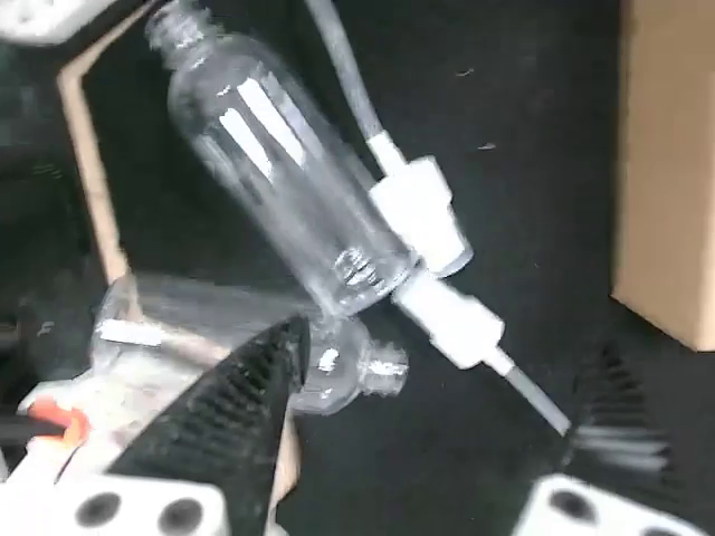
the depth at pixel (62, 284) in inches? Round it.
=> 8 in.
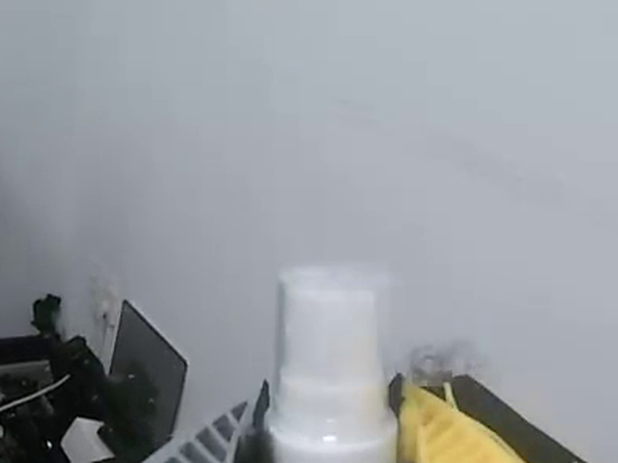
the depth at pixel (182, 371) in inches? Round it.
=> 52 in.
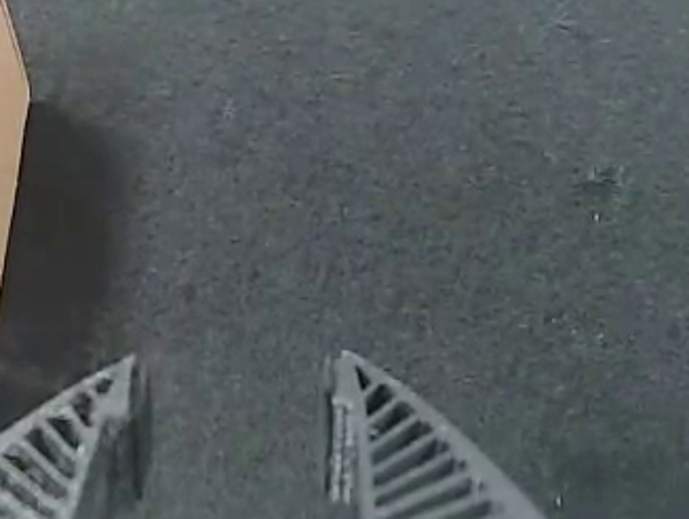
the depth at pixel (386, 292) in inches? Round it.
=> 11 in.
